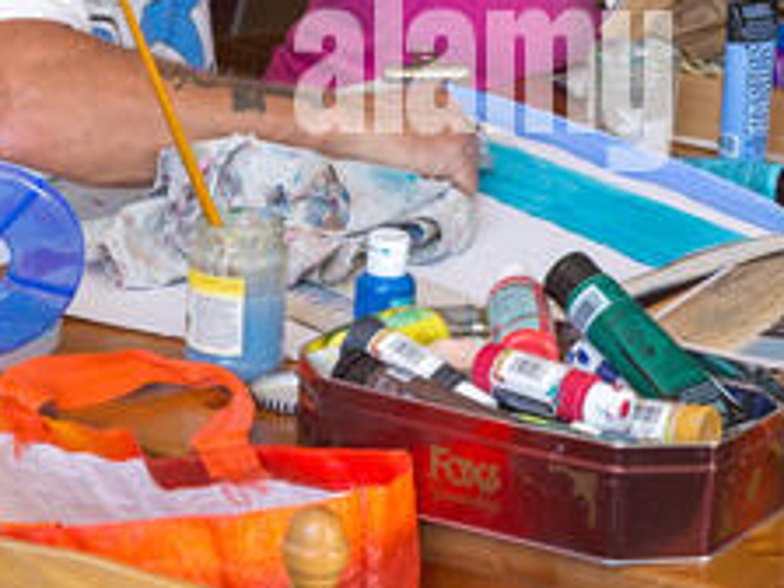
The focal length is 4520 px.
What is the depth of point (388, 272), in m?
3.097
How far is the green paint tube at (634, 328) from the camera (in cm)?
299.5
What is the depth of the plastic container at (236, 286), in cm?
307.8
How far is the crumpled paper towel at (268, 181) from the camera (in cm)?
327.3
